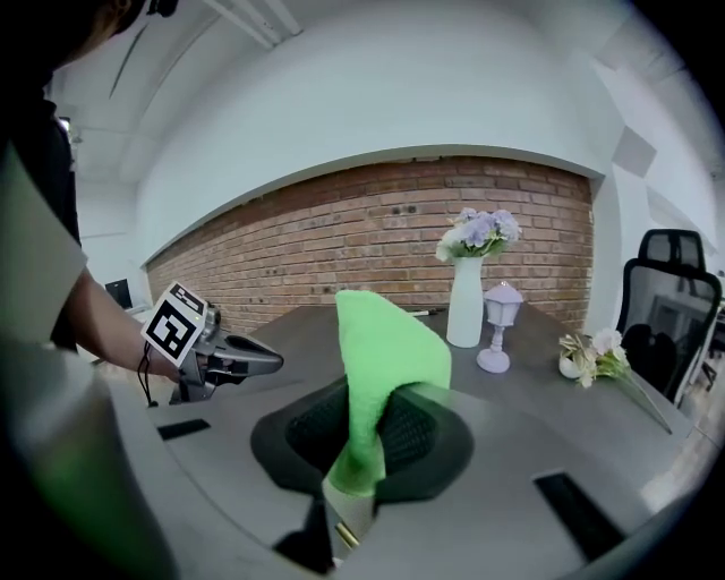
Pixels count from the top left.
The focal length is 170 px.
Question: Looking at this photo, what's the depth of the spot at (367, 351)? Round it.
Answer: 9 centimeters.

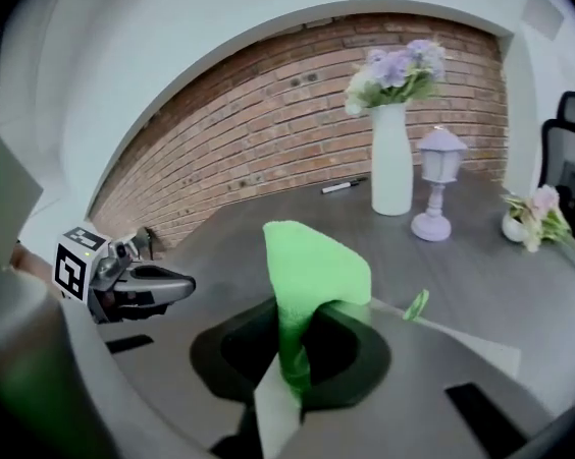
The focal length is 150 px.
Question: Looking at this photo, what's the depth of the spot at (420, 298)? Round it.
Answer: 15 centimeters.

